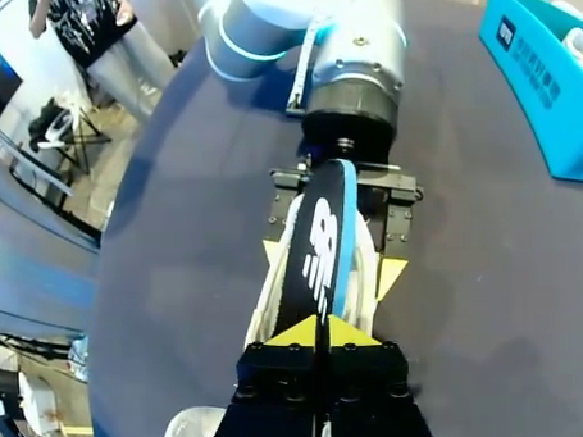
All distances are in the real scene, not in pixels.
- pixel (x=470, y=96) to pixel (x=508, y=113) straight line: 64 mm
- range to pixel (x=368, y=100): 161 mm
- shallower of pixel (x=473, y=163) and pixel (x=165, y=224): pixel (x=473, y=163)
